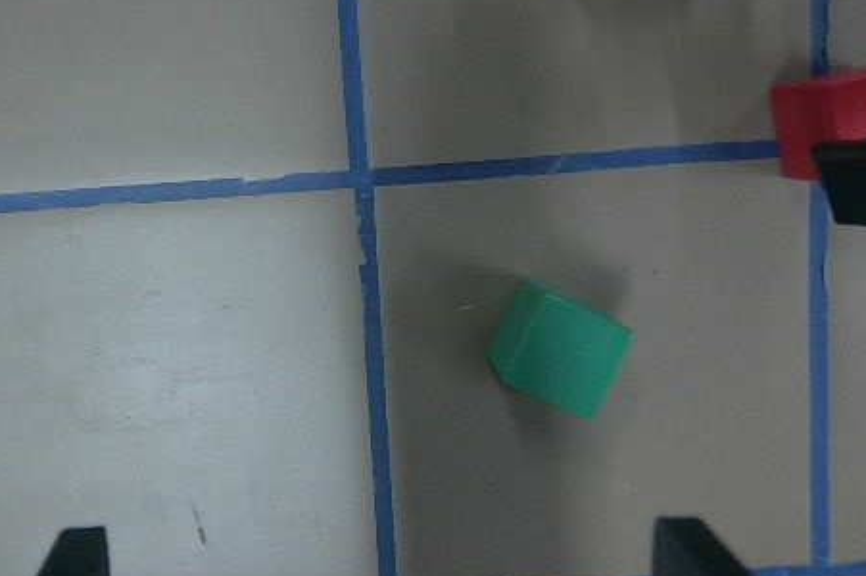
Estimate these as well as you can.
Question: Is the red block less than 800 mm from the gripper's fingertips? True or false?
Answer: True

